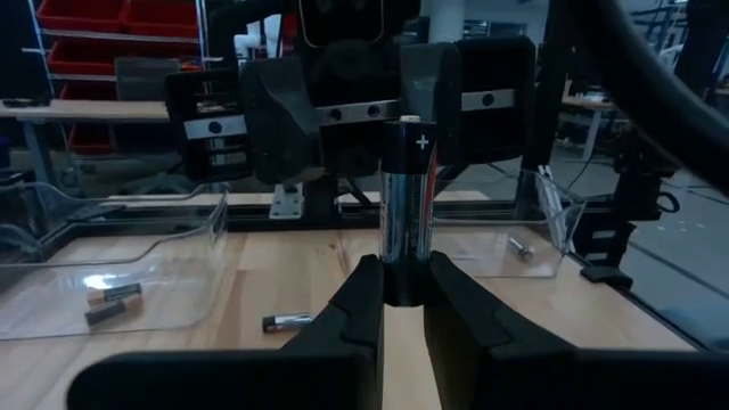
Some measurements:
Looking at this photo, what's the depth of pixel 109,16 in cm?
299.8 centimeters
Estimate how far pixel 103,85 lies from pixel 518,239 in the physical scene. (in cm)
354.1 centimeters
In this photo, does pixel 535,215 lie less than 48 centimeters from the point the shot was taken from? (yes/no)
no
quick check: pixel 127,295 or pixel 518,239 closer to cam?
pixel 127,295
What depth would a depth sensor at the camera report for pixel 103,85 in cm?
296.9 centimeters
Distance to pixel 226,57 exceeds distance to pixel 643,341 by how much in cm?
271.9 centimeters
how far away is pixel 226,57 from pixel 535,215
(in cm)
315.4 centimeters
